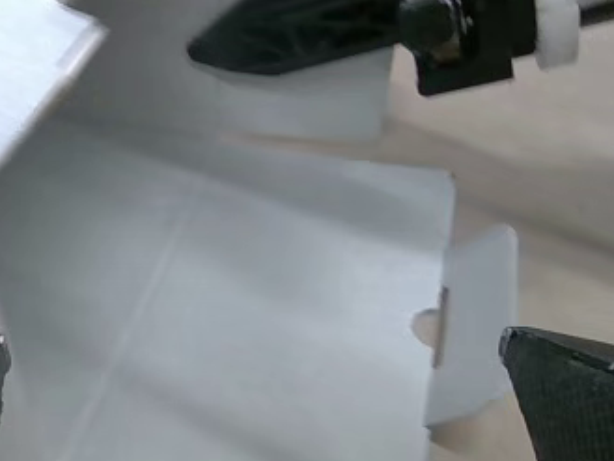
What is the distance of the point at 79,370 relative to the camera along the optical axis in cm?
19.5

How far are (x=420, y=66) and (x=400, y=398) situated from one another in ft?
0.287

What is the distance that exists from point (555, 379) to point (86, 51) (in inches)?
4.20

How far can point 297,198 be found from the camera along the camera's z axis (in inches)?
10.11

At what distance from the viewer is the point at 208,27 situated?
0.230 metres

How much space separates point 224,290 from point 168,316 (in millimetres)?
20

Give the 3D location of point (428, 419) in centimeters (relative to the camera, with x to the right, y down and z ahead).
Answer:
(3.2, 5.0, 19.4)

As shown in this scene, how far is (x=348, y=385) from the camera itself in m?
0.201

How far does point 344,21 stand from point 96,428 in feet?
0.423

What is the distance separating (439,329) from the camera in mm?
220

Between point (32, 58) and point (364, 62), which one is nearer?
point (32, 58)

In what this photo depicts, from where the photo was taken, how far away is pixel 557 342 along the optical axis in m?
0.093

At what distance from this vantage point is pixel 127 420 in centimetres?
18.4

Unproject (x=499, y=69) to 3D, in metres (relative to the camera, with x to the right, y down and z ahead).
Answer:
(0.050, -0.041, 0.205)

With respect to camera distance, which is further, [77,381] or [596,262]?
[596,262]

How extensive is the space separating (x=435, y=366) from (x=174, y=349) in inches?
2.90

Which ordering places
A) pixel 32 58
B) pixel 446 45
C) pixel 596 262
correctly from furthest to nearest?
pixel 596 262, pixel 446 45, pixel 32 58

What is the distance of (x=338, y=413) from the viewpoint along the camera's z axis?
193mm

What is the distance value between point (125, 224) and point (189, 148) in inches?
1.73

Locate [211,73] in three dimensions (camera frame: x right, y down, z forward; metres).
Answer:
(-0.033, -0.052, 0.252)

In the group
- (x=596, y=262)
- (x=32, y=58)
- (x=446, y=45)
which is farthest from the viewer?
(x=596, y=262)

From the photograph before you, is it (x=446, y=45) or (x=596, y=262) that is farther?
(x=596, y=262)

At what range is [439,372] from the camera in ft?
0.681
